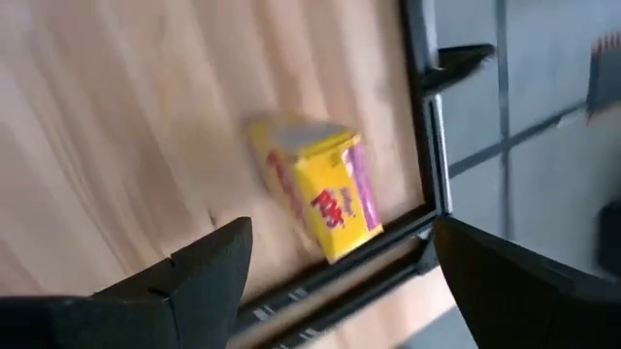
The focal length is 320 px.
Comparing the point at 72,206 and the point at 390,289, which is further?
the point at 390,289

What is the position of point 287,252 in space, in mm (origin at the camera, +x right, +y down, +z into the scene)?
(-29, 78, 316)

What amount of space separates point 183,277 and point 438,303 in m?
0.443

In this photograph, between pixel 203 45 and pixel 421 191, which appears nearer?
pixel 203 45

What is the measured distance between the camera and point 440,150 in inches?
13.71

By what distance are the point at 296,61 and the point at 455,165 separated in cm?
156.0

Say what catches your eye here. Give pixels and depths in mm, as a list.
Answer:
- yellow box (315, 185): 168 mm

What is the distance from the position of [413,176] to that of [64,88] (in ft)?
1.076

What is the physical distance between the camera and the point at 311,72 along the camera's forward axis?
28.4cm

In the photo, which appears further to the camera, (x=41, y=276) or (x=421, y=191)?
(x=421, y=191)

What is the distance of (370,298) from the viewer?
36.0cm

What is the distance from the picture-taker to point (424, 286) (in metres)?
0.404

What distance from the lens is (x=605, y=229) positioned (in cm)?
253.1

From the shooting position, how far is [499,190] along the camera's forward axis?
185.5 cm

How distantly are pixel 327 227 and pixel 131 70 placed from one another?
0.590ft

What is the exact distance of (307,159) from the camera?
0.540 ft

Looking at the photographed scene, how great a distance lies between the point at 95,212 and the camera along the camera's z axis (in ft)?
0.773

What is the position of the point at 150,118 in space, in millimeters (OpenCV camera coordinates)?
(-125, -43, 237)
